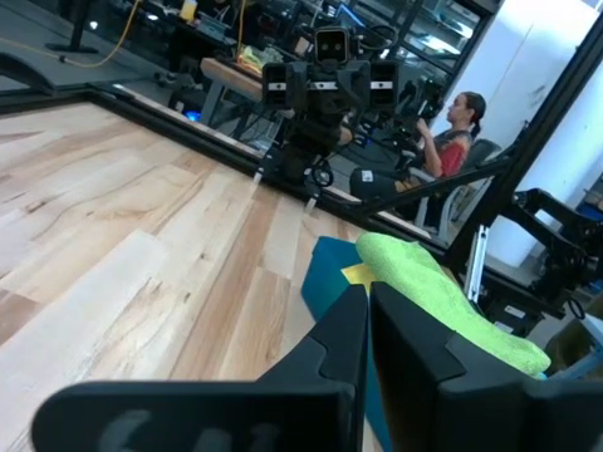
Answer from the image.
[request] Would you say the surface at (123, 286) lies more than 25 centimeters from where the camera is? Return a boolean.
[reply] true
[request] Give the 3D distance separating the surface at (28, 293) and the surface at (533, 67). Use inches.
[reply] Around 156.4 inches, point to point.
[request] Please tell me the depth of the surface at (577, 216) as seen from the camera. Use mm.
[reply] Approximately 835 millimeters.
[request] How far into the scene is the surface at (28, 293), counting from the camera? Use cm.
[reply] Depth: 30.2 centimeters.
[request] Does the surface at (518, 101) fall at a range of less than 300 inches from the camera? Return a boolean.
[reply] true
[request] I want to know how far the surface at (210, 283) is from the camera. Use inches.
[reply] 16.0 inches, roughly.
